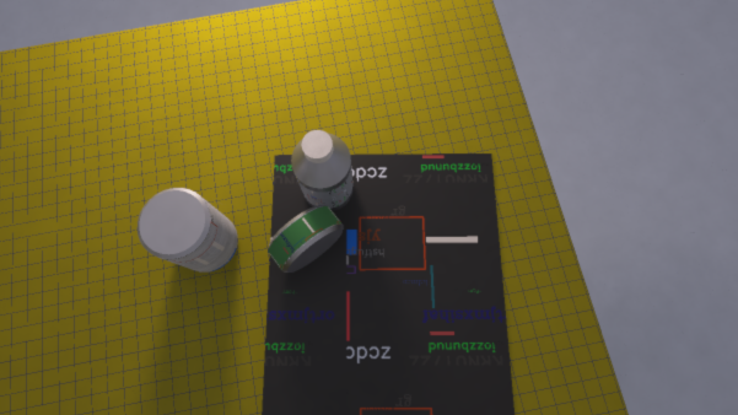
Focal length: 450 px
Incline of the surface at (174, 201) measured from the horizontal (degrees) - 0 degrees
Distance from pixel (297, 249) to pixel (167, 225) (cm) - 13 cm
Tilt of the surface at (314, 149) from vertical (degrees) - 90 degrees
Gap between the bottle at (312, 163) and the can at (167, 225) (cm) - 9 cm
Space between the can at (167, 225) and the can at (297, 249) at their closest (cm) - 5 cm
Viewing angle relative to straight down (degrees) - 15 degrees
